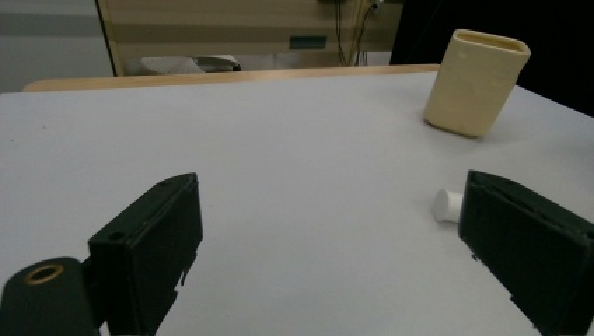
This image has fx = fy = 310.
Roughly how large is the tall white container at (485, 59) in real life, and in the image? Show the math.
Real span ≈ 13.1 cm
Edges: (458, 133), (494, 36)
Span in pixels = √((494 − 458)² + (133 − 36)²) = 103 px
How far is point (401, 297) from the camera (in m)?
0.197
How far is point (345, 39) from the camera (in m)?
1.643
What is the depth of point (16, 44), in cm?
108.8
